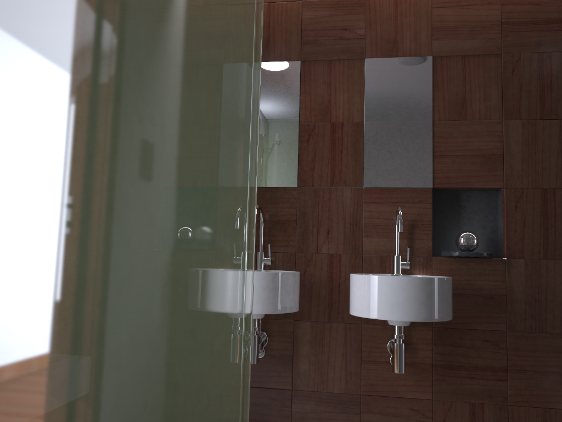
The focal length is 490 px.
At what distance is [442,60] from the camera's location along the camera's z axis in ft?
7.62

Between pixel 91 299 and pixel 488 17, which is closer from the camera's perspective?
pixel 91 299

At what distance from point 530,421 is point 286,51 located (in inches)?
79.9

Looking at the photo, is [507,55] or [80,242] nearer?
[80,242]

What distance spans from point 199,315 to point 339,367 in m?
1.82

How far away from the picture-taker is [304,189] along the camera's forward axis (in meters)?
2.36

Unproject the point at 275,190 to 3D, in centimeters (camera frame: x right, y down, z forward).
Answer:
(-3, -10, 238)

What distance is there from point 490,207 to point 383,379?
95 centimetres

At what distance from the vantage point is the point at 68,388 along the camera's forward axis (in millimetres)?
308

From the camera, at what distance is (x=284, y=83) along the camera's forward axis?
243 cm

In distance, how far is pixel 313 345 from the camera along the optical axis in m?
2.27

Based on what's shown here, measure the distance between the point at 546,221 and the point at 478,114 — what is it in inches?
22.5

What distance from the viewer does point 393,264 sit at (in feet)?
7.21

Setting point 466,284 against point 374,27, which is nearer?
point 466,284

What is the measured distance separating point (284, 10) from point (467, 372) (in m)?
1.94

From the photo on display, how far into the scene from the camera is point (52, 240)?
0.29m

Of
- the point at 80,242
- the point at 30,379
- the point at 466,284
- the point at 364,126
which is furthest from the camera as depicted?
the point at 364,126

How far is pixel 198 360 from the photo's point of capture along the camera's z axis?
56cm

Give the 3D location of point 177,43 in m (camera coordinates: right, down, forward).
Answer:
(-0.10, -0.17, 0.48)

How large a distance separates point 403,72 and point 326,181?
2.09ft

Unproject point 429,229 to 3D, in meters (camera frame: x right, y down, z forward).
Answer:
(0.69, 0.09, 2.25)

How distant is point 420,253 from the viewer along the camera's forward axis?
224cm

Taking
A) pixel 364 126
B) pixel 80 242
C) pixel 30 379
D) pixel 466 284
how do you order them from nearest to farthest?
pixel 30 379 → pixel 80 242 → pixel 466 284 → pixel 364 126
